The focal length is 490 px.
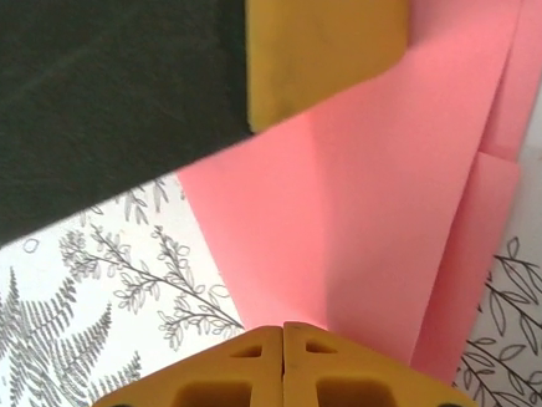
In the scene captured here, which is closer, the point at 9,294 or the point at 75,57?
the point at 75,57

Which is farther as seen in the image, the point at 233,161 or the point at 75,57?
the point at 233,161

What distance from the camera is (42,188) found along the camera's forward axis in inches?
2.18

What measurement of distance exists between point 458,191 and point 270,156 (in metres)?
0.04

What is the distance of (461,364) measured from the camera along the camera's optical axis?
0.09 m

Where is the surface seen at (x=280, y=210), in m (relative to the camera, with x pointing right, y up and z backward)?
(0.002, -0.002, -0.109)

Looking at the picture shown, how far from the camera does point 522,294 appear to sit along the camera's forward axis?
81 millimetres

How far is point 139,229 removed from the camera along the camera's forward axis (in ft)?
0.47

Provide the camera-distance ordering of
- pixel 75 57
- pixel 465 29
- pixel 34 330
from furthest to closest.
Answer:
pixel 34 330, pixel 465 29, pixel 75 57

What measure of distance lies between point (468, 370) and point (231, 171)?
0.07 metres

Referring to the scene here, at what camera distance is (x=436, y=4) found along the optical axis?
0.08 meters

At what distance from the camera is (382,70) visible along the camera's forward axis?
0.253 ft

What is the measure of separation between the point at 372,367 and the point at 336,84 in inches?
1.67

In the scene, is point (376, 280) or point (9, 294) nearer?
point (376, 280)

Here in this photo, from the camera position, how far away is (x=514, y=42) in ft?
0.24

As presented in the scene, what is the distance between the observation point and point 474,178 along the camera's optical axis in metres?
0.08

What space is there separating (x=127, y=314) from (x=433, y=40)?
0.12m

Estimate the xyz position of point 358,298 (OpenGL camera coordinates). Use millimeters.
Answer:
(18, -19, -99)

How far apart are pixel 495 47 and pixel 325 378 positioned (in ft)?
0.19

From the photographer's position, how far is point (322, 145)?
99mm

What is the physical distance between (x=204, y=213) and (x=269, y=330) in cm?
4.4

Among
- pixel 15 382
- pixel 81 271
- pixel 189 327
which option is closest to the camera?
pixel 189 327

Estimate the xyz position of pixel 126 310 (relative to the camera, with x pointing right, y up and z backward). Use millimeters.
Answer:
(-45, -33, -155)
